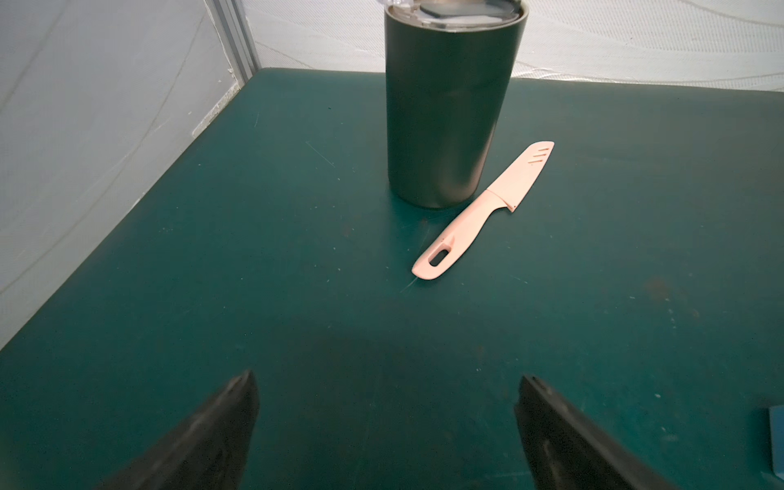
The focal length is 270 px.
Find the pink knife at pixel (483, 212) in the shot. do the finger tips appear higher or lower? lower
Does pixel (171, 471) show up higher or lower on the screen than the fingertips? lower
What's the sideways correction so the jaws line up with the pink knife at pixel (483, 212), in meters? 0.074 m to the right
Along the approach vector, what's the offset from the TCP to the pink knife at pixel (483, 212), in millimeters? about 137 mm
